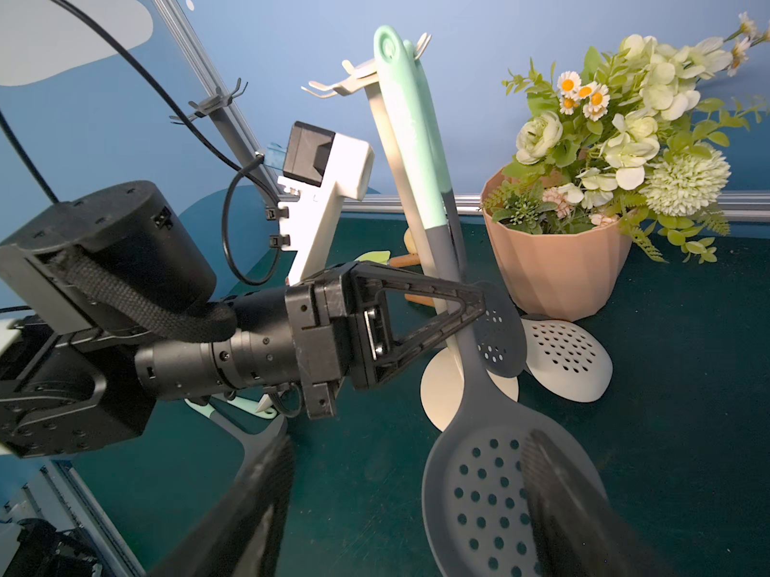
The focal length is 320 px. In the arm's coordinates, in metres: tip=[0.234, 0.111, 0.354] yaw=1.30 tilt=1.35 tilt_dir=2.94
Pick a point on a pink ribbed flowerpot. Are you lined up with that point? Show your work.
Pink ribbed flowerpot: pixel (561, 271)
Where the gripper would land if lowered vertically: (481, 566)
Error right in the picture ≈ 0.144 m
Error up in the picture ≈ 0.271 m
Picture right, in the arm's axes = (cos(yaw), sin(yaw)) = (cos(1.30), sin(1.30)) = (0.267, 0.964)
Picture up, in the arm's axes = (-sin(yaw), cos(yaw)) = (-0.964, 0.267)
Move = error right × picture right + error up × picture up = 0.144 × (0.267, 0.964) + 0.271 × (-0.964, 0.267) = (-0.223, 0.211) m
Target = tip + move = (0.234, 0.111) + (-0.223, 0.211) = (0.011, 0.322) m
Distance to move = √((-0.223)² + 0.211²) = 0.307 m
Lined up (within 0.02 m)? 0.307 ≥ 0.02, so no
